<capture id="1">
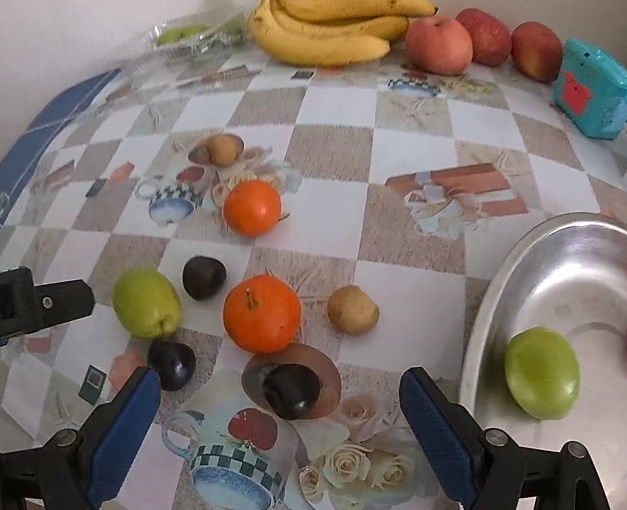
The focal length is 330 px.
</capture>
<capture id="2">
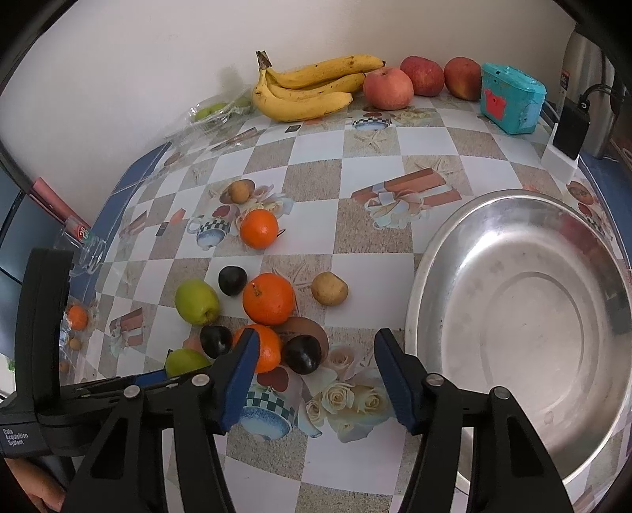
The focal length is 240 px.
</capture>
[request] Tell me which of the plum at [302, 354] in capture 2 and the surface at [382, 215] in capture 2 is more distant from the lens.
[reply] surface at [382, 215] in capture 2
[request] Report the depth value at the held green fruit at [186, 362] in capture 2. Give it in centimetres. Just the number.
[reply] 16.1
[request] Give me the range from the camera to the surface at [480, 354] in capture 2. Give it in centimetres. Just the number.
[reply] 13.2
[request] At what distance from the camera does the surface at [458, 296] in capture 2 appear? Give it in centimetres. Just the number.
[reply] 15.2
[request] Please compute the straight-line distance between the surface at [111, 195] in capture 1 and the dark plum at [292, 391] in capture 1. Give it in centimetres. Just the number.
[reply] 24.7
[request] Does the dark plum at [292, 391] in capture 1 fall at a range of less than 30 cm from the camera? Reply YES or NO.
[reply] YES
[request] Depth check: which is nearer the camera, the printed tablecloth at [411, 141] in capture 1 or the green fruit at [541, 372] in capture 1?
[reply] green fruit
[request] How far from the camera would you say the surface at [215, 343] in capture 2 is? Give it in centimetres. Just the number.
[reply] 17.5
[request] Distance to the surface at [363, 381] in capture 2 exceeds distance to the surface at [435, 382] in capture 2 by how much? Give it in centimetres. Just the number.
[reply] 8.4
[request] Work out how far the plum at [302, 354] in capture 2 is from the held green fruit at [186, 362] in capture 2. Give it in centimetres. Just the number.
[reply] 9.5
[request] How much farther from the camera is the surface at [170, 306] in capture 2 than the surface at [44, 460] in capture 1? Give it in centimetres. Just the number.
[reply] 18.5
